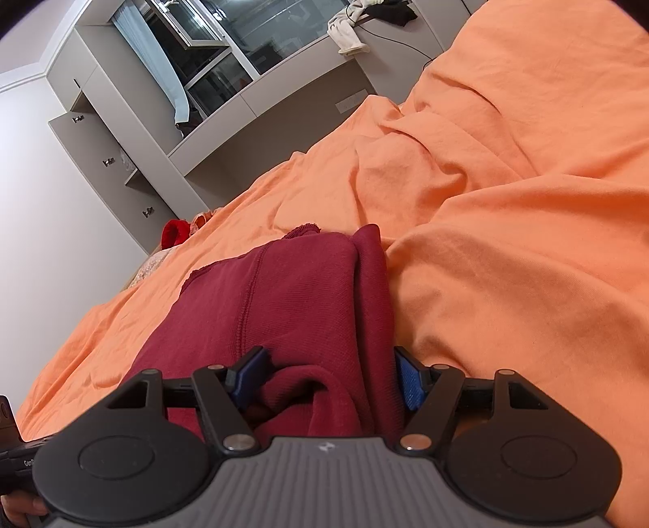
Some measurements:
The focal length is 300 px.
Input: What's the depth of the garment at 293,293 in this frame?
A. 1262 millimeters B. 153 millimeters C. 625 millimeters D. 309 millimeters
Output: B. 153 millimeters
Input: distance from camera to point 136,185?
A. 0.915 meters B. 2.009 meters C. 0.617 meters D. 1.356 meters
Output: B. 2.009 meters
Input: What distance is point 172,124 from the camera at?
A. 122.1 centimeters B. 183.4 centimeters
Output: B. 183.4 centimeters
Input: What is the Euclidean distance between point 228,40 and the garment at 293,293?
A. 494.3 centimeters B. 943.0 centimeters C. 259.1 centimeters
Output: C. 259.1 centimeters
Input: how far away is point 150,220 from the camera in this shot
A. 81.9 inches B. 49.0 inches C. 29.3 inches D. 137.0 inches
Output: A. 81.9 inches
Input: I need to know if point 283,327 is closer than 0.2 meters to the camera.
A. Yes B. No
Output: A. Yes
